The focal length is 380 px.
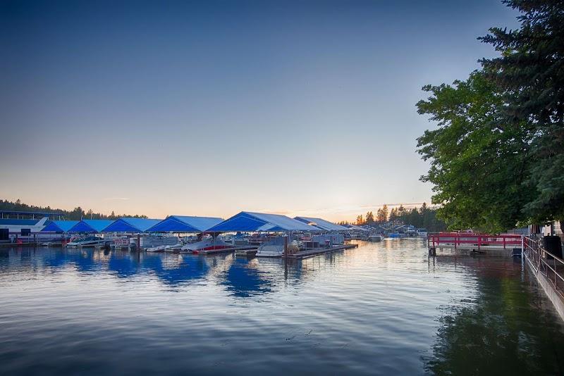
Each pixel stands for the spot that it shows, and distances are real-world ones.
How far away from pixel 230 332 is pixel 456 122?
19.4 meters

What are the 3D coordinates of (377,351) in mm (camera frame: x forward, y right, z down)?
(9977, 2502, 4293)

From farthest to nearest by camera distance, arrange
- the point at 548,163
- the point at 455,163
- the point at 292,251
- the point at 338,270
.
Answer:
the point at 292,251 → the point at 338,270 → the point at 455,163 → the point at 548,163

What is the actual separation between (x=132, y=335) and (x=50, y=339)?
94.6 inches

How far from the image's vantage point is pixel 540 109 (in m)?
12.2

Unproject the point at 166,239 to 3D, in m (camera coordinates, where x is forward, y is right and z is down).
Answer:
(60.50, -18.42, 8.23)

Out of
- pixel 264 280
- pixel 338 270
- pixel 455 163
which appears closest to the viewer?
pixel 455 163

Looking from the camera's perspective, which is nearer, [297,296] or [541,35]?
[541,35]

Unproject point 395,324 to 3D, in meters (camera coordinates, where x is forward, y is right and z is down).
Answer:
(12.65, 3.76, 4.53)

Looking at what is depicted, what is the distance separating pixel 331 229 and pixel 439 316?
5539 centimetres

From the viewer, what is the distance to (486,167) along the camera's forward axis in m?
19.2

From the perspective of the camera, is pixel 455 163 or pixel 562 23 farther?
pixel 455 163

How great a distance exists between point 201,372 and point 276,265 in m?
25.2

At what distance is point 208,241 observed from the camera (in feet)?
166

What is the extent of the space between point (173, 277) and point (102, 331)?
536 inches

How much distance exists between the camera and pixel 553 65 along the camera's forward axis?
37.9 ft

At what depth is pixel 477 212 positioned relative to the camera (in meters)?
20.8

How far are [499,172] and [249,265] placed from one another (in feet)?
71.7

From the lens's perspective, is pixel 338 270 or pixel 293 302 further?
pixel 338 270

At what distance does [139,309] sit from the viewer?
51.2 feet

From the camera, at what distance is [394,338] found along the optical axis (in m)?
11.1

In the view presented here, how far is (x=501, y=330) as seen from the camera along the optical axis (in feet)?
38.4

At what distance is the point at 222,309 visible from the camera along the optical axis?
15.3 m
